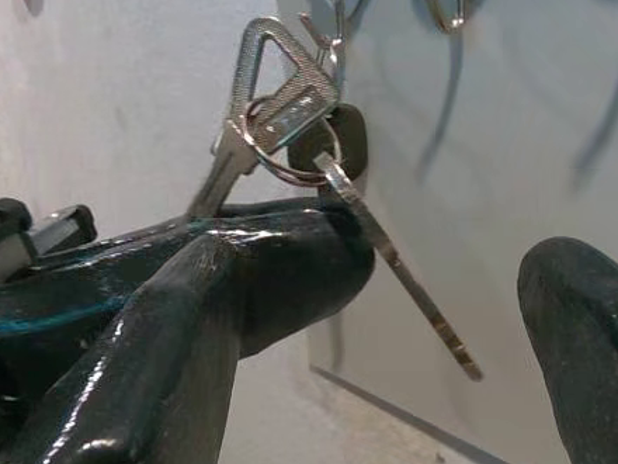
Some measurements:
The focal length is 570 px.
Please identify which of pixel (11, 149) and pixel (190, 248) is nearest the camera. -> Pixel (190, 248).
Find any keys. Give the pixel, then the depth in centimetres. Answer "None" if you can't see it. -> (274, 110), 10.9 cm
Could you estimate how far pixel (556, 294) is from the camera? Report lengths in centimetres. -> 8.4 cm.
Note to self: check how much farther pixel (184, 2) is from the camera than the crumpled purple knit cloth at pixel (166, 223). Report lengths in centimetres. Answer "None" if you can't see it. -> None
